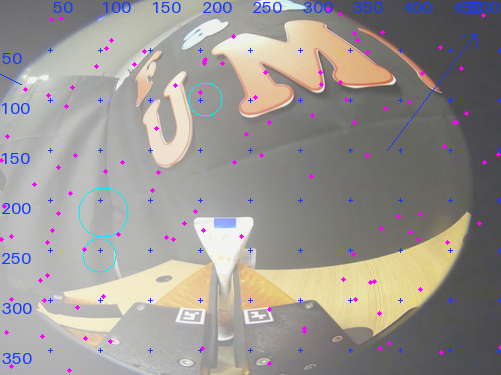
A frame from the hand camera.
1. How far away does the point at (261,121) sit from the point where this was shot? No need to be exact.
Approximately 30 cm.
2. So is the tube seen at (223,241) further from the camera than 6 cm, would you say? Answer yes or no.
Yes.
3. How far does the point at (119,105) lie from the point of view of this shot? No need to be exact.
Approximately 59 cm.
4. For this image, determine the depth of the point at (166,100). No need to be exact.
Approximately 42 cm.
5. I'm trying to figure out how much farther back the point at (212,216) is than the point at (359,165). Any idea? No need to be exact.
Approximately 17 cm.
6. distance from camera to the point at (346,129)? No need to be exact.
Approximately 23 cm.
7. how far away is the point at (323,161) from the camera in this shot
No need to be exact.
Approximately 26 cm.
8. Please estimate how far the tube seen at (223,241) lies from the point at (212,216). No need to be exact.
Approximately 27 cm.
